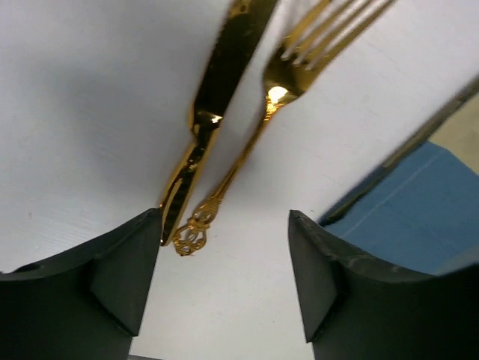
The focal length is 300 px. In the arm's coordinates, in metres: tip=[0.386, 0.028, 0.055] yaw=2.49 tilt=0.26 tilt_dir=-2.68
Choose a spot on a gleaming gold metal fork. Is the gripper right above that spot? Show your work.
Gleaming gold metal fork: at (292, 70)
Spot straight below the gripper: (217, 168)
Gap right in the image ≈ 0.039 m
Gap up in the image ≈ 0.060 m
Image right, in the arm's axes = (cos(yaw), sin(yaw)) = (cos(2.49), sin(2.49)) = (-0.795, 0.606)
Image up, in the arm's axes = (-sin(yaw), cos(yaw)) = (-0.606, -0.795)
Move = gap right × image right + gap up × image up = 0.039 × (-0.795, 0.606) + 0.060 × (-0.606, -0.795) = (-0.067, -0.024) m
New position = tip + move = (0.386, 0.028) + (-0.067, -0.024) = (0.319, 0.004) m
Length of the move = √((-0.067)² + (-0.024)²) = 0.071 m
Lined up (within 0.02 m)? 0.071 ≥ 0.02, so no
